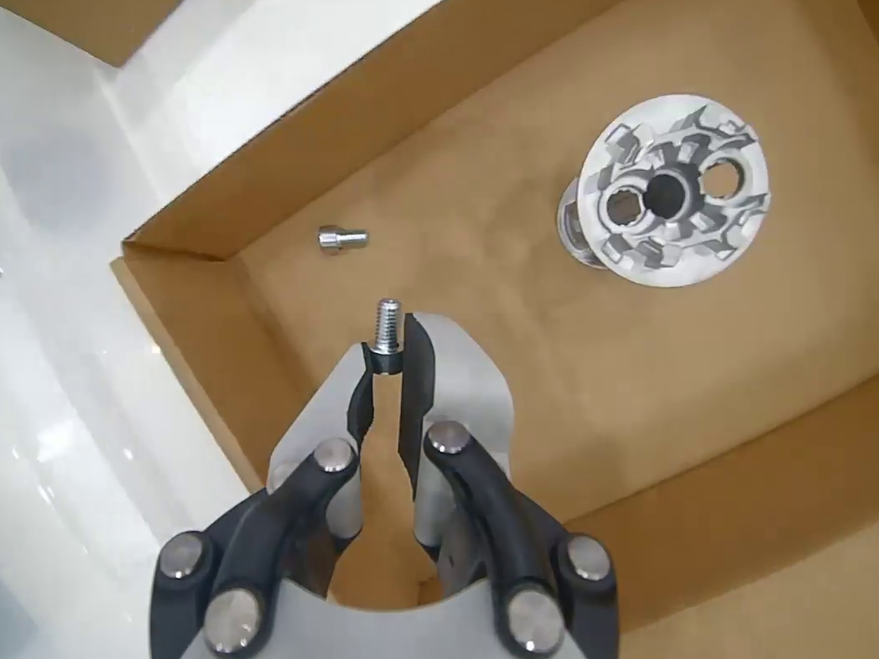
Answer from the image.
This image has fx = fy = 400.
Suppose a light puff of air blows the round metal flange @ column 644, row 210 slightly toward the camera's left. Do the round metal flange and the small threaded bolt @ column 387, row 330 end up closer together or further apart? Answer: closer together
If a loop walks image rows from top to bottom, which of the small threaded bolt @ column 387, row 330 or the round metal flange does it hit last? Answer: the small threaded bolt
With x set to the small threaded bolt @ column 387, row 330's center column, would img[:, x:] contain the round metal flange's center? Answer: yes
